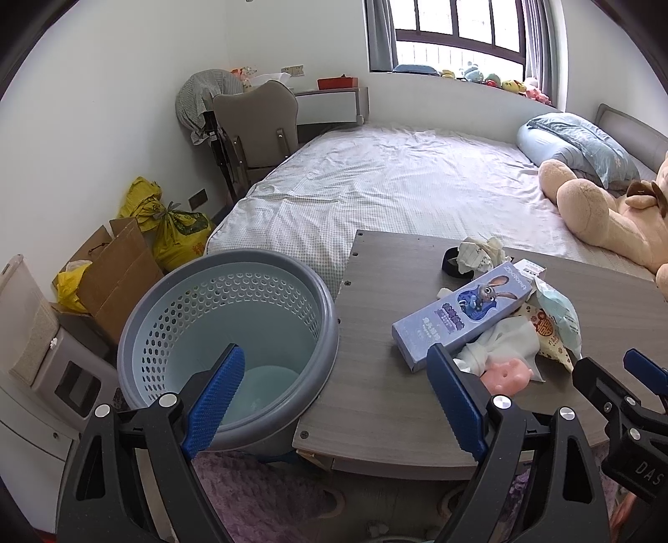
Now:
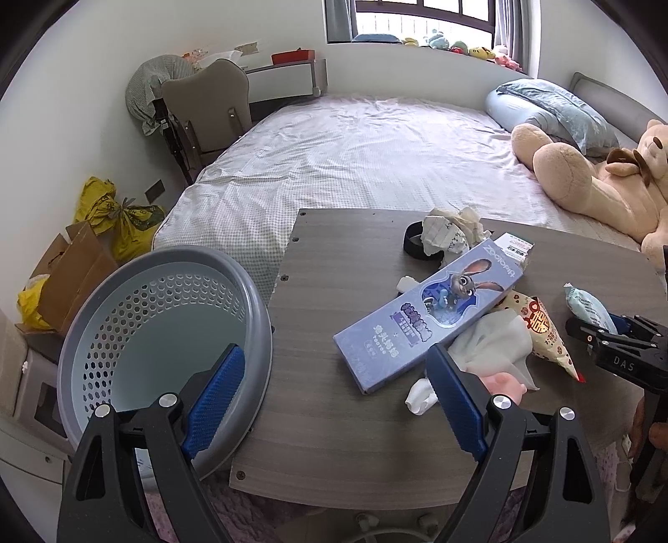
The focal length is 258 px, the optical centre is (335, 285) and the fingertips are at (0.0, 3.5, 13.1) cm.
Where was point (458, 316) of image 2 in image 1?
[483, 314]
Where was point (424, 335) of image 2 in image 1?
[458, 326]
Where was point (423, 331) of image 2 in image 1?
[458, 324]
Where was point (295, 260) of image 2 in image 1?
[355, 270]
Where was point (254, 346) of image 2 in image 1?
[327, 330]
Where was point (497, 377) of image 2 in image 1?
[511, 362]
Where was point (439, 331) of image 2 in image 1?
[469, 324]
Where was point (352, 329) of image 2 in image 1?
[406, 319]
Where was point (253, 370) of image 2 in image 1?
[324, 352]
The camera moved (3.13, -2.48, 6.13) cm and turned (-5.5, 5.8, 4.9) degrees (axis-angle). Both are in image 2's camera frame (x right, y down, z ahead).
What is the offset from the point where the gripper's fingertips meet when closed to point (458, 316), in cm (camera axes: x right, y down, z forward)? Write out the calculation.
Match in image 1: (483, 314)
Lens distortion: large, but it mostly cancels out here
Without the rotation = (483, 314) rotated by (5.5, -5.8, -4.9) degrees = (450, 277)
Parallax in y = 277 − 316 = -39 px
Pixels from centre = 277 − 285 = -8 px
Depth = (focal length × move down − pixels from centre × move ahead) ÷ parallax = (258 × (-2.48) − (-8) × 6.13) ÷ (-39) = (-639.84 − (-49.04)) ÷ (-39) = -590.8 ÷ (-39) = 15.1 cm
Right of the camera ≈ 7.9 cm
Down from the camera ≈ 2.0 cm
From the fingertips = (right, down, depth) − fingertips = (7.9, 2.0, 15.1) − (0.0, 3.5, 13.1) = (7.9, -1.5, 2.0) cm
Would the fingertips close on that exact spot? no
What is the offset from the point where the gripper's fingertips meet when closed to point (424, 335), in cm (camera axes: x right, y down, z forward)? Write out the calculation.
Match in image 1: (458, 326)
Lens distortion: small
Without the rotation = (458, 326) rotated by (5.5, -5.8, -4.9) degrees = (428, 291)
Parallax in y = 291 − 335 = -44 px
Pixels from centre = 291 − 285 = 6 px
Depth = (focal length × move down − pixels from centre × move ahead) ÷ parallax = (258 × (-2.48) − 6 × 6.13) ÷ (-44) = (-639.84 − 36.78) ÷ (-44) = -676.62 ÷ (-44) = 15.4 cm
Right of the camera ≈ 5.7 cm
Down from the camera ≈ 3.2 cm
From the fingertips = (right, down, depth) − fingertips = (5.7, 3.2, 15.4) − (0.0, 3.5, 13.1) = (5.7, -0.3, 2.3) cm
Would the fingertips close on that exact spot? no
